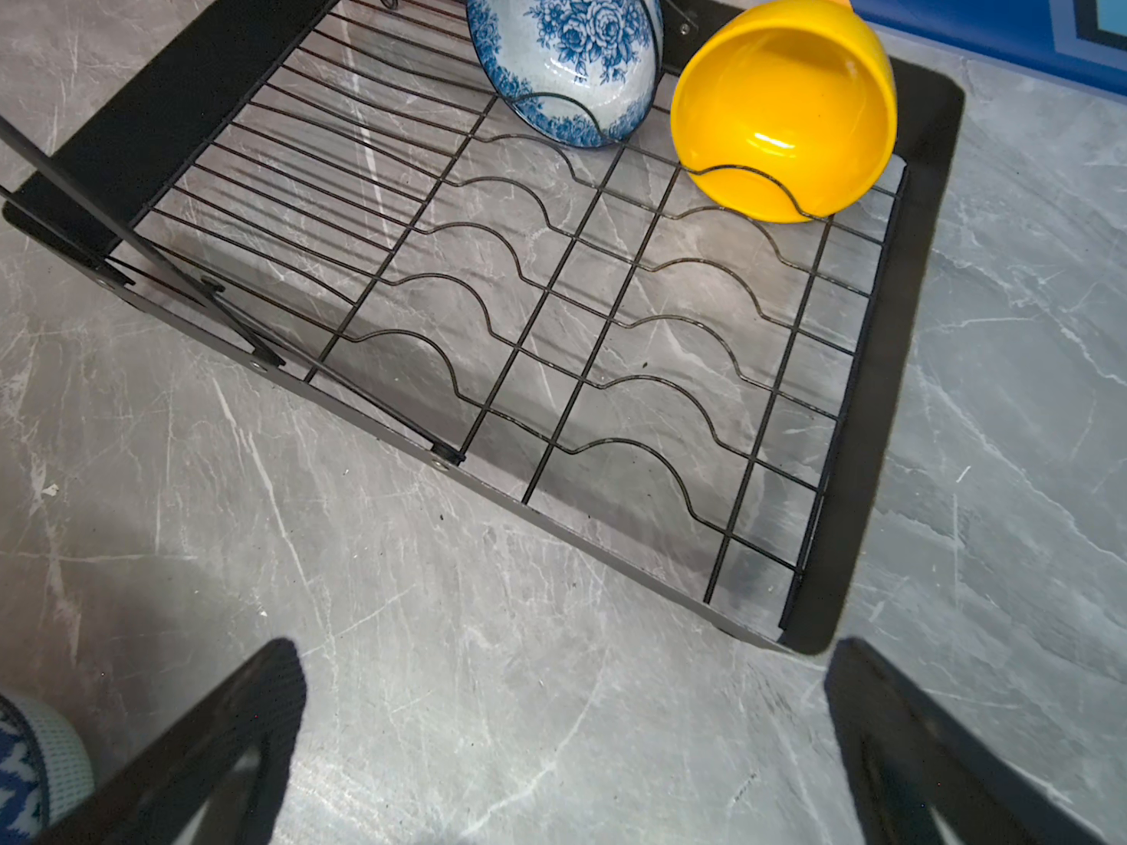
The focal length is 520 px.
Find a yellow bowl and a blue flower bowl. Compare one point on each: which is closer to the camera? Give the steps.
Yellow bowl: pixel (780, 100), depth ≈ 28.8 cm
Blue flower bowl: pixel (573, 37), depth ≈ 32.7 cm
Comparison: 28.8 < 32.7
Answer: yellow bowl
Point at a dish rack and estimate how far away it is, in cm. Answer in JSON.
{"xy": [879, 402], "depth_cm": 21.6}
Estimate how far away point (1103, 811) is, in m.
0.215
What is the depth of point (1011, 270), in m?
0.310
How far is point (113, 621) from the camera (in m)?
0.247
